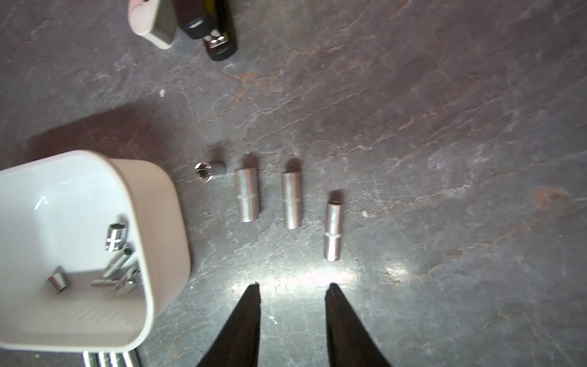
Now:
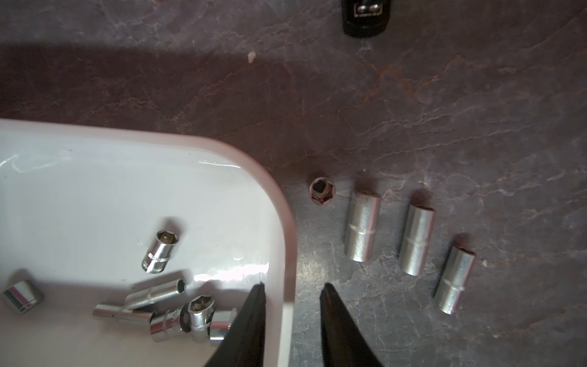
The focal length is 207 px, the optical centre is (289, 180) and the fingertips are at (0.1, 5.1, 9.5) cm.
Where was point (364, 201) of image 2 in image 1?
[239, 173]
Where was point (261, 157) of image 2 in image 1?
[179, 158]
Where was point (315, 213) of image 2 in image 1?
[221, 192]
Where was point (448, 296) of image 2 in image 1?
[329, 245]
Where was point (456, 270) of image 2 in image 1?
[330, 220]
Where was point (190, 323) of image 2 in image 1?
[137, 277]
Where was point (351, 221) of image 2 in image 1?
[238, 192]
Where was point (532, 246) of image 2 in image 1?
[405, 192]
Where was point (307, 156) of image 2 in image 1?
[207, 151]
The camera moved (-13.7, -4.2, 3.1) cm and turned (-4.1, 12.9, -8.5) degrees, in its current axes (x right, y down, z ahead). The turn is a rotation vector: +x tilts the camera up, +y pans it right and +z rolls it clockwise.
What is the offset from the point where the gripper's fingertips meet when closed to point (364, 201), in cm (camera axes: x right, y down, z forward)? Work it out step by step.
In image 1: (239, 173)
Lens distortion: small
Corrected for the turn = (239, 173) rotated by (4.1, -12.9, 8.5) degrees = (188, 145)
Shift in x = 188 − 364 = -176 px
Pixels from centre = 188 − 289 = -101 px
Depth = (focal length × move right − pixels from centre × move ahead) / shift = (207 × (-13.7) − (-101) × 3.1) / (-176) = (-2835.9 − (-313.1)) / (-176) = -2522.8 / (-176) = 14.3 cm
Right of the camera ≈ 5.2 cm
Down from the camera ≈ 1.3 cm
Offset = (right, down, depth) − fingertips = (5.2, 1.3, 14.3) − (0.1, 5.1, 9.5) = (5.1, -3.8, 4.8) cm
Would the fingertips close on that exact spot? no
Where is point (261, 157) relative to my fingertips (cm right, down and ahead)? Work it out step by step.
In image 1: (179, 158)
Lens distortion: small
Corrected for the turn = (179, 158) rotated by (4.1, -12.9, 8.5) degrees = (115, 115)
Shift in x = 115 − 261 = -146 px
Pixels from centre = 115 − 289 = -174 px
Depth = (focal length × move right − pixels from centre × move ahead) / shift = (207 × (-13.7) − (-174) × 3.1) / (-146) = (-2835.9 − (-539.4)) / (-146) = -2296.5 / (-146) = 15.7 cm
Right of the camera = (x − centre x) × depth / focal length = (261 − 289) × 15.7 / 207 = -2.1 cm
Down from the camera = (y − centre y) × depth / focal length = (157 − 180) × 15.7 / 207 = -1.7 cm
Offset = (right, down, depth) − fingertips = (-2.1, -1.7, 15.7) − (0.1, 5.1, 9.5) = (-2.2, -6.8, 6.2) cm
Would the fingertips close on that exact spot? no
